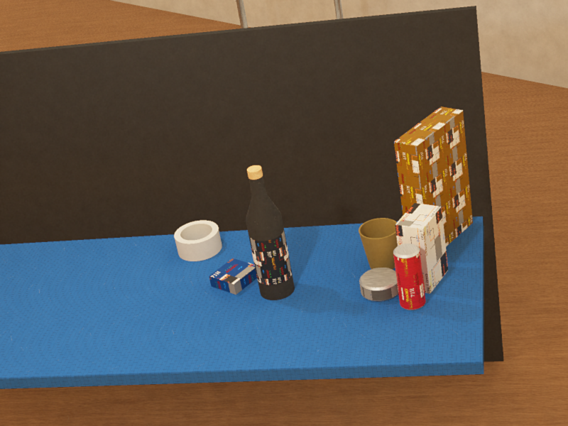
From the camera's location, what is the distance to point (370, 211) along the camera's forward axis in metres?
3.068

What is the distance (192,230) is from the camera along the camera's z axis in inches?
106.52

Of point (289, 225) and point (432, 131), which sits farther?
point (289, 225)

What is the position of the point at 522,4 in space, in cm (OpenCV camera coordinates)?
(98.9, -86.2, 471.9)

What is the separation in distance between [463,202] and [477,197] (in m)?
0.461

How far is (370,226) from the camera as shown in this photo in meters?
2.501

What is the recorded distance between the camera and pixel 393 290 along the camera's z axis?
2.376 meters

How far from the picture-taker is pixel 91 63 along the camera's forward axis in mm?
2968

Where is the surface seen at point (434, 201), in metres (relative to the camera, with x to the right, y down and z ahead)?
(0.323, -0.025, 2.450)

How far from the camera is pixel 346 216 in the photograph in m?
3.086

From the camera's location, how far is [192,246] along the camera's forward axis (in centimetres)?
262.6

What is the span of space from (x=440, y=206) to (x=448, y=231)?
7.8 cm

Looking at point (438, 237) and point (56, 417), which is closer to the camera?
point (438, 237)

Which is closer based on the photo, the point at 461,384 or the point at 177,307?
the point at 177,307

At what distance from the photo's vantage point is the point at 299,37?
2.845 metres

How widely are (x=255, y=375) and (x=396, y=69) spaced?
0.964 meters

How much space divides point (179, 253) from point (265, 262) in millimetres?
336

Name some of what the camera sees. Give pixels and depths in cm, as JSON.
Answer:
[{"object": "can", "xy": [409, 276], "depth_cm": 229.3}]
